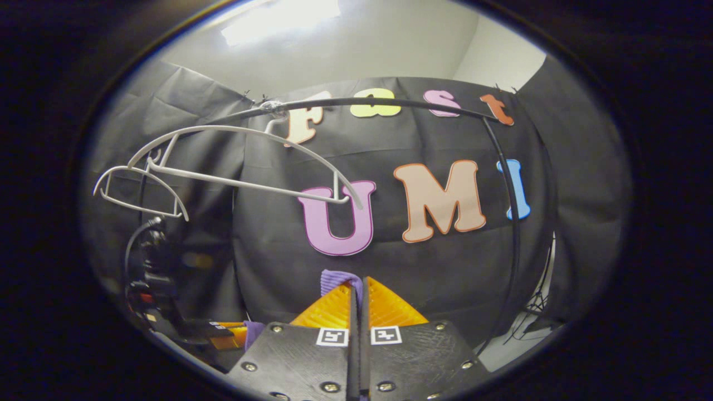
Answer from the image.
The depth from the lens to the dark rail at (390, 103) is 10.9 inches.
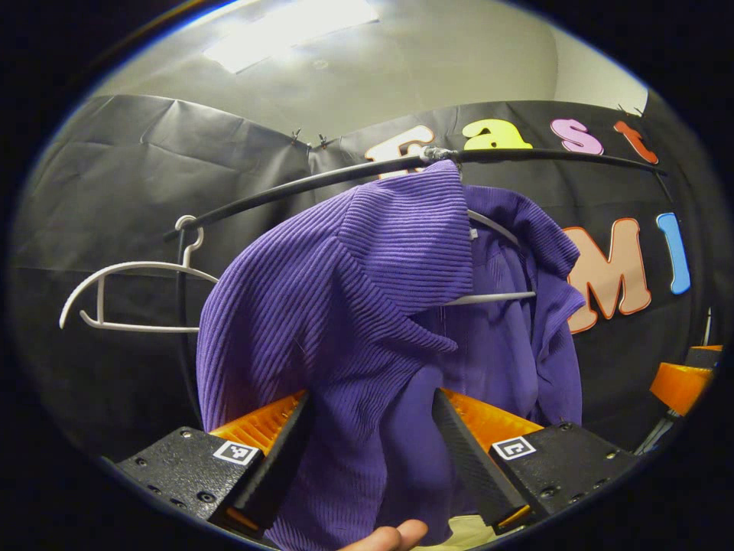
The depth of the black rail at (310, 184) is 9.8 inches.
